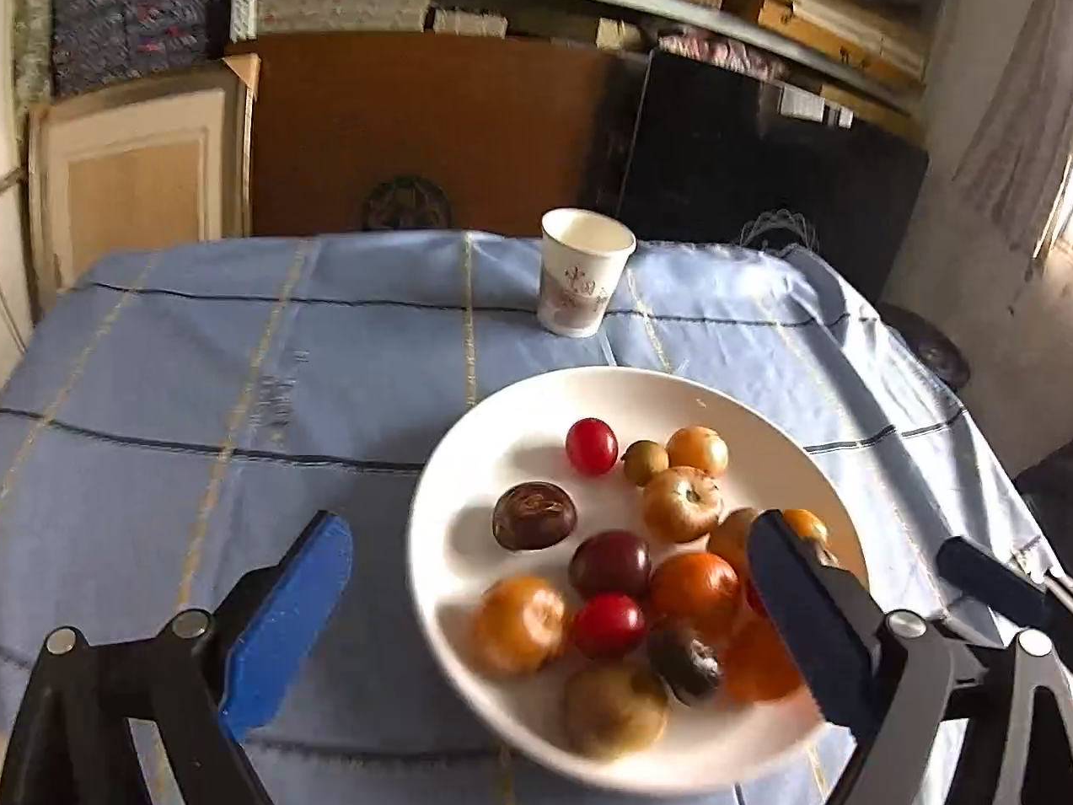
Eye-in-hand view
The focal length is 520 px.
Q1. How long do you think the paper cup is?
A1. That's around 4.0 in.

Q2. Can I get the width of the dark brown fruit at pixel (534, 515)?
A2. Roughly 1.7 in.

Q3. Is the paper cup more than 1.5 in wide, edge to edge? (yes/no)
A3. Yes

Q4. Give me the depth of the dark brown fruit at pixel (534, 515).
A4. The camera is 9.8 in from the dark brown fruit at pixel (534, 515).

Q5. Does the white plate or the paper cup sit farther from the camera?
A5. The paper cup is further away.

